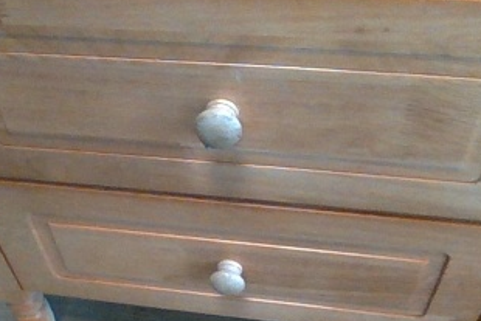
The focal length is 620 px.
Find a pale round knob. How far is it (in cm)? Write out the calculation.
Position in the image: (221, 127)
Endpoints: (218, 100), (218, 148)
Size in pixels = 148 - 100 = 48 px
Physical size ≈ 2.5 cm
Distance from the camera = focal length * physical size / size in pixels = 620 * 2.5 / 48 = 32.3 cm
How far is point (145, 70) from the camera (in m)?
0.320
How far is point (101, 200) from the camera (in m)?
0.412
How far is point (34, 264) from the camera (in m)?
0.492
